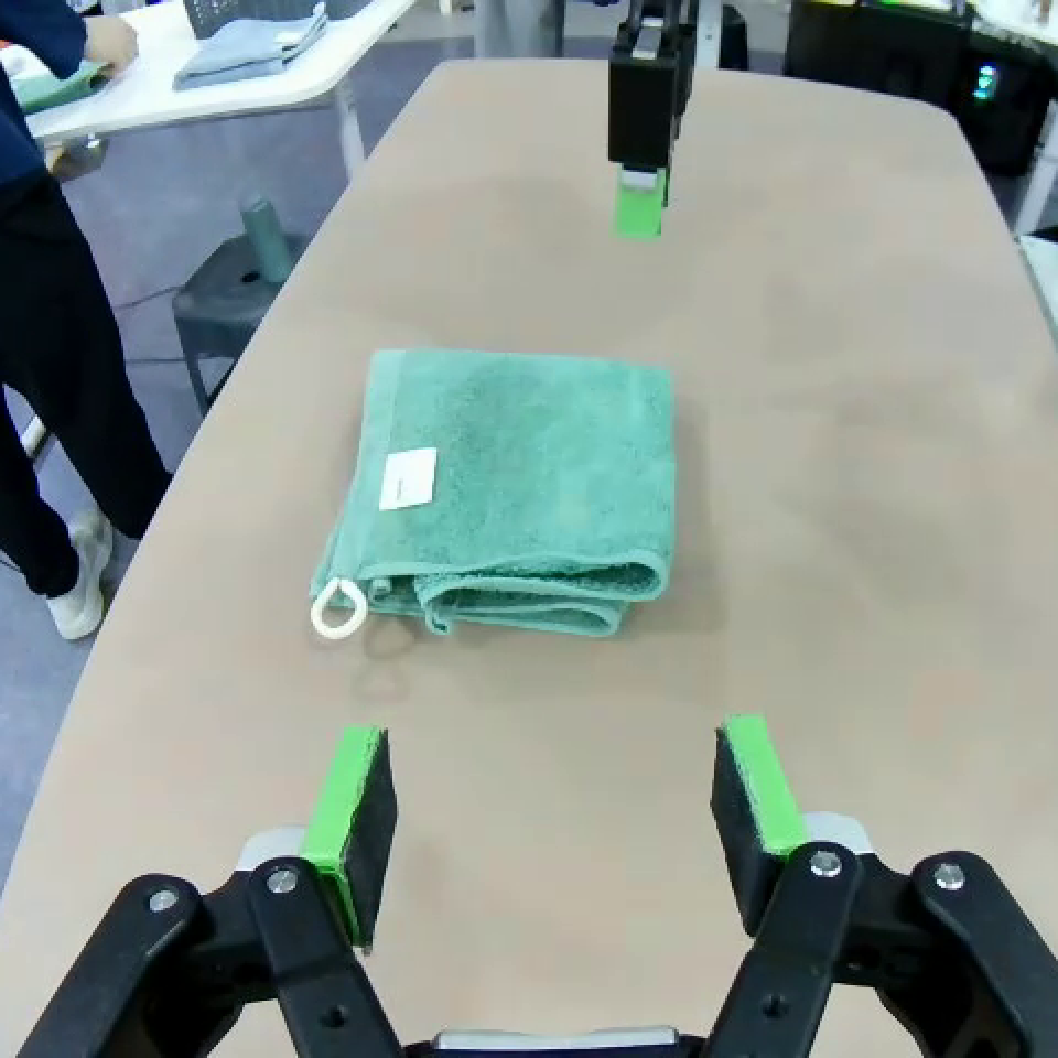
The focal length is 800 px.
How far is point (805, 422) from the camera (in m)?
0.47
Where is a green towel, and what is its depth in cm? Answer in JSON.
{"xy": [543, 530], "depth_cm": 39.6}
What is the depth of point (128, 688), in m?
0.39
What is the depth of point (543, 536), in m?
0.39
